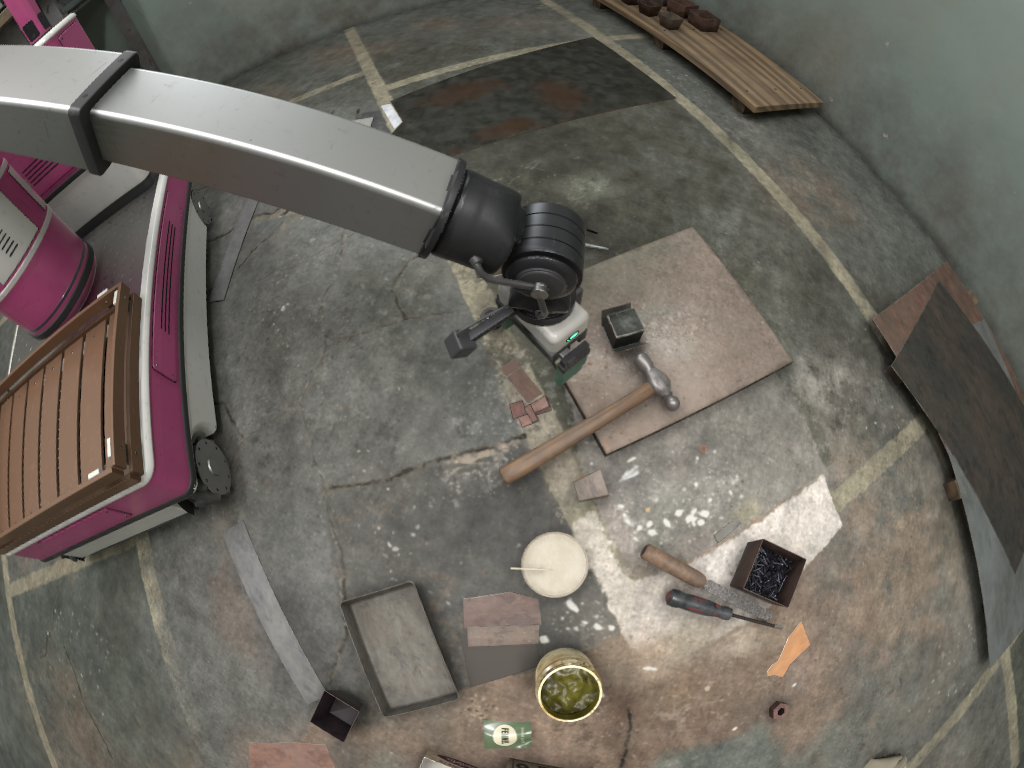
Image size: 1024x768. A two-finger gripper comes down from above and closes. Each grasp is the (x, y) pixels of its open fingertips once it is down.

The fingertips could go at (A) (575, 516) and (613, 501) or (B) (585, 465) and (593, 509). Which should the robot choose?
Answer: B

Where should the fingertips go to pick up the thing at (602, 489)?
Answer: [[568, 494], [607, 482]]

